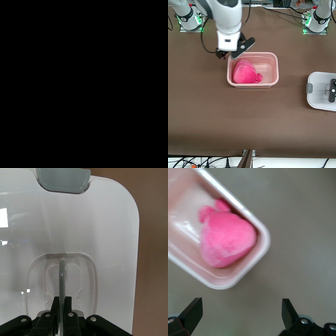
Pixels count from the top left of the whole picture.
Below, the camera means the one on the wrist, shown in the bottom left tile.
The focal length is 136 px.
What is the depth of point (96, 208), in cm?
21.8
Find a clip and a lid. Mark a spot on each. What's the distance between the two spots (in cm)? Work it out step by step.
Clip: pixel (62, 180), depth: about 19.6 cm
Lid: pixel (10, 255), depth: about 20.1 cm
Difference across the image: about 13.4 cm
Depth difference = 20.1 - 19.6 = 0.5 cm
Distance = sqrt(difference across the image^2 + depth difference^2) = sqrt(13.4^2 + 0.5^2) = 13.4 cm
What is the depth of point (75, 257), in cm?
22.9
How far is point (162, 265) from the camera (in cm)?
42.8
